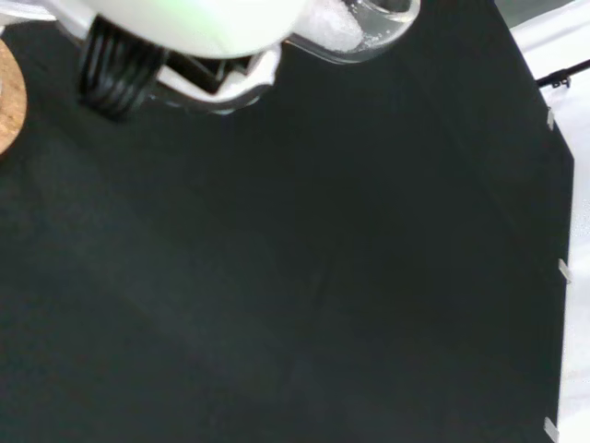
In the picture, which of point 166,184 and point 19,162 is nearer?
point 19,162

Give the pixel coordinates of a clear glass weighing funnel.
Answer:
(355, 27)

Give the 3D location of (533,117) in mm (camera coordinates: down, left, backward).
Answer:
(-166, -373, -901)

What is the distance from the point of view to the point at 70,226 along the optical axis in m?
0.304

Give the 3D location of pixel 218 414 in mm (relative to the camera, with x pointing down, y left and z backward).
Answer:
(120, 50, -353)

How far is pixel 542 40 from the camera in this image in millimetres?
1257

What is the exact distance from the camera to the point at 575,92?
3.635 ft

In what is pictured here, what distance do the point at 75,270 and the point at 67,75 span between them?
11.0 cm

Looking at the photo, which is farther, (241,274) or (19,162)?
(241,274)

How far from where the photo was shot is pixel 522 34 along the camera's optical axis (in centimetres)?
129.7

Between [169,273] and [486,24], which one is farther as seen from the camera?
[486,24]

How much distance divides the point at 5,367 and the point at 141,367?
0.073m

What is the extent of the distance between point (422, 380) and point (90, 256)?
13.62 inches

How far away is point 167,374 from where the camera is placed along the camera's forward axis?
13.07 inches

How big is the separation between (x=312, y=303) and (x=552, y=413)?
48.6cm

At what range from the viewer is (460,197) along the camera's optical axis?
660 millimetres

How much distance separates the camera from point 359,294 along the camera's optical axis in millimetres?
484

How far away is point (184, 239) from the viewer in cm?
35.8
